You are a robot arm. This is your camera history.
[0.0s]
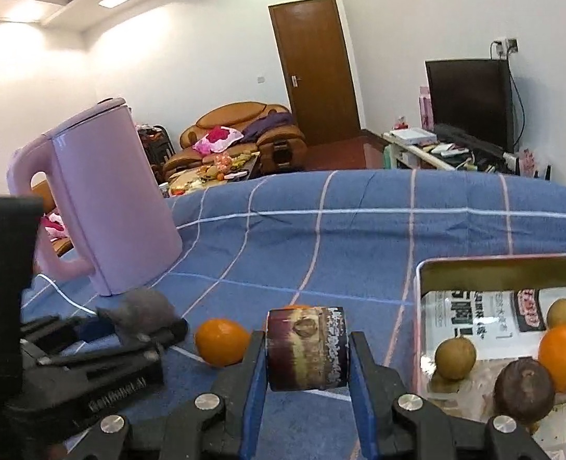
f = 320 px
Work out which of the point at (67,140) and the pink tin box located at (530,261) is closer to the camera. the pink tin box located at (530,261)
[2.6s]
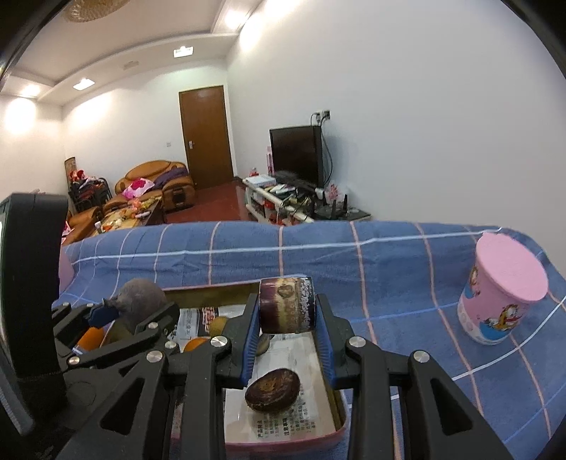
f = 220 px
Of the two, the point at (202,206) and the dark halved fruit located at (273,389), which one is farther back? the point at (202,206)
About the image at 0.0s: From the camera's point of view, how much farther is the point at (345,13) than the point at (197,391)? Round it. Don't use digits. one hundred thirty-three inches
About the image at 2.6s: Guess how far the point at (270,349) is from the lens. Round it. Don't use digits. seven inches
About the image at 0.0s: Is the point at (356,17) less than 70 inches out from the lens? no
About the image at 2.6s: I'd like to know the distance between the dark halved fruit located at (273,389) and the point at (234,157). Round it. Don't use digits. one hundred seventy-eight inches
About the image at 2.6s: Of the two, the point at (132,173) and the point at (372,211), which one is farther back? the point at (132,173)
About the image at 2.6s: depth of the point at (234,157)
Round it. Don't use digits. one hundred sixty-two inches
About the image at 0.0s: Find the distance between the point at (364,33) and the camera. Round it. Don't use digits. one hundred twenty-four inches
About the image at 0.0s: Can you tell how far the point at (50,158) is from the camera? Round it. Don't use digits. eleven inches
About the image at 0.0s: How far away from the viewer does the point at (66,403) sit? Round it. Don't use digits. four inches
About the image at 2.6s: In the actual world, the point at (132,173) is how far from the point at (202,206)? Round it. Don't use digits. sixty-two inches
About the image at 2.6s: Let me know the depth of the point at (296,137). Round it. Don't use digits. sixty inches
